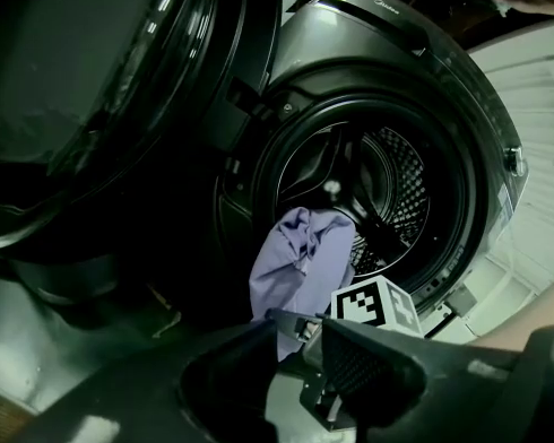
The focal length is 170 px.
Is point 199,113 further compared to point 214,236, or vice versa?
point 214,236

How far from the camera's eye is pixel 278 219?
0.29 meters

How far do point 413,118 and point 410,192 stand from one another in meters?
0.40

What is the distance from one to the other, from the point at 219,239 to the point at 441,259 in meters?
0.42

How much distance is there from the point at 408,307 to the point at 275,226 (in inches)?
8.70

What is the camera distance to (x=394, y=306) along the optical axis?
0.13 meters

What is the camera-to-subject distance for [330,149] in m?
0.61

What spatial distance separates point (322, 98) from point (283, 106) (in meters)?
0.06

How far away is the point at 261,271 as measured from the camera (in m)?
0.26

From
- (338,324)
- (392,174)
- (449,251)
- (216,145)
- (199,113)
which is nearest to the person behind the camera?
(338,324)

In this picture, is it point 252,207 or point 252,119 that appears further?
point 252,207

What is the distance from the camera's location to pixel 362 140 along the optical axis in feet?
1.96

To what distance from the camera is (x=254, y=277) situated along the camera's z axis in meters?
0.26

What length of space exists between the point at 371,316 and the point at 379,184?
0.64m

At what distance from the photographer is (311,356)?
0.475 feet

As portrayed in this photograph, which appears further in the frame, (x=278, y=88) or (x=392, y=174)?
(x=392, y=174)

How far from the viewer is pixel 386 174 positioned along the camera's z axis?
609 mm

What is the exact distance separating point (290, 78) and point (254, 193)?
177 mm

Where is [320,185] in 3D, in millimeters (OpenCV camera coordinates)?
(179, -151, 690)

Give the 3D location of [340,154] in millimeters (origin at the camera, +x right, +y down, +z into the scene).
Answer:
(249, -274, 633)

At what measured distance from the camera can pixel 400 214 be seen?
544 mm

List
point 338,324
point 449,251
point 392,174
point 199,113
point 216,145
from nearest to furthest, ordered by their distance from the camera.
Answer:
1. point 338,324
2. point 199,113
3. point 216,145
4. point 449,251
5. point 392,174

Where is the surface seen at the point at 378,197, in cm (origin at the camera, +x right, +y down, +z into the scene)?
(41.9, -10.9, 63.7)
